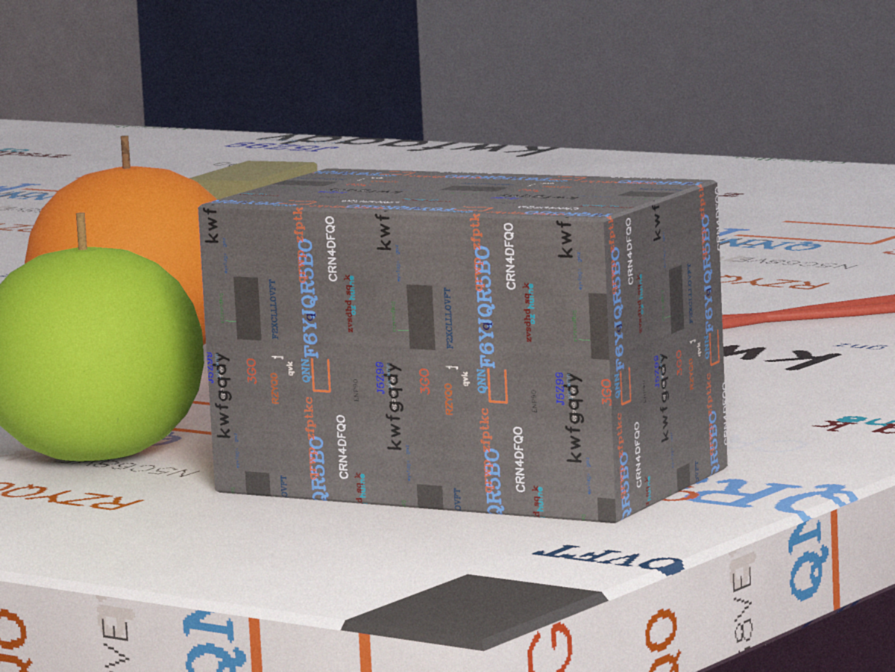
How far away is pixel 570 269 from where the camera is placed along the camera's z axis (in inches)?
38.61

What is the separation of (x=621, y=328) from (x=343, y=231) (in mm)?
79

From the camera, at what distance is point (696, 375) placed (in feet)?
3.362

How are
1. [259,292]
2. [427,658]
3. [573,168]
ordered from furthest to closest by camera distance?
[573,168] → [259,292] → [427,658]

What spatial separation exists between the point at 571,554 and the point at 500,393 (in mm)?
57

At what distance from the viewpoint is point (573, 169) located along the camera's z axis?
161.0 centimetres

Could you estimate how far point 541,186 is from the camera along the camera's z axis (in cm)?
103.4

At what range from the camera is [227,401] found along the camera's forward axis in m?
1.038

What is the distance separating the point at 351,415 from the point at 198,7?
301.2 cm

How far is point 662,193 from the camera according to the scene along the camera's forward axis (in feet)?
3.318

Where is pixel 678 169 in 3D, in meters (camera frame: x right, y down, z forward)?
(0.094, -0.067, 1.593)

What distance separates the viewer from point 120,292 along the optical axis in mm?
1069

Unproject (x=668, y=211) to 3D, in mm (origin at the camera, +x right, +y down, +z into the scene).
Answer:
(57, -32, 1006)

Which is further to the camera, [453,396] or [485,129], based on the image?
[485,129]

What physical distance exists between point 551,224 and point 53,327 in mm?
158

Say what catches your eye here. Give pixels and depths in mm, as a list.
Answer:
- box [466, 340]: 999 mm

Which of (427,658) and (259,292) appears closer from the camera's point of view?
(427,658)

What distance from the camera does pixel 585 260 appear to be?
0.978m
